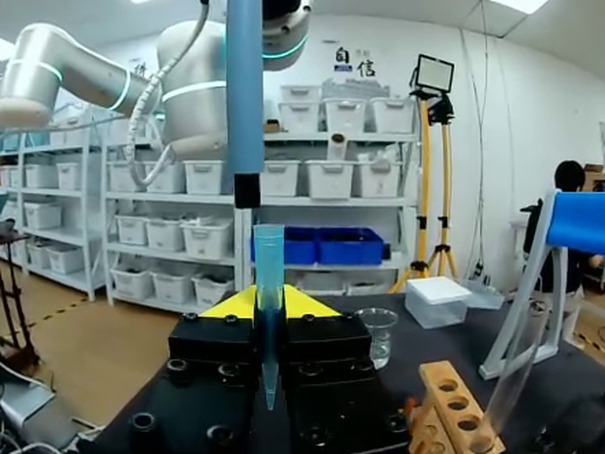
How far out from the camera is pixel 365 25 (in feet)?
6.991

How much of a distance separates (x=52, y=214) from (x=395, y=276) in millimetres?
3351

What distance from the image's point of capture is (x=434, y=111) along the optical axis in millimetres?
1898

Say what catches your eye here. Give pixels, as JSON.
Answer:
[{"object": "rack", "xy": [452, 416]}]

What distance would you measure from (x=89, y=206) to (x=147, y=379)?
1.998 m

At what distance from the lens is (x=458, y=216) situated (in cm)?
231.2

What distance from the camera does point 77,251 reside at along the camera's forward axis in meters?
2.239

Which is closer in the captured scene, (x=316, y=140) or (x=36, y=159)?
(x=316, y=140)

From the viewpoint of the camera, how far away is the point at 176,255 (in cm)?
192.1

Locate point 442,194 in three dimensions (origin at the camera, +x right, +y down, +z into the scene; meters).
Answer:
(1.207, -0.243, 2.276)

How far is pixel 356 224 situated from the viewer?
238.6 cm

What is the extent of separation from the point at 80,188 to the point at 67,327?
1.200 meters

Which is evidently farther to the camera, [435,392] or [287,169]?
[287,169]

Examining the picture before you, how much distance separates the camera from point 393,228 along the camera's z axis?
236.7 centimetres

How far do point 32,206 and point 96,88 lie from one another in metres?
2.776

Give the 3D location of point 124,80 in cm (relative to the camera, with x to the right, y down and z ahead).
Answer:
(-37.1, -29.8, 46.3)

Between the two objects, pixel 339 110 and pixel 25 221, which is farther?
pixel 25 221

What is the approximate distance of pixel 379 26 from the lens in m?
2.128
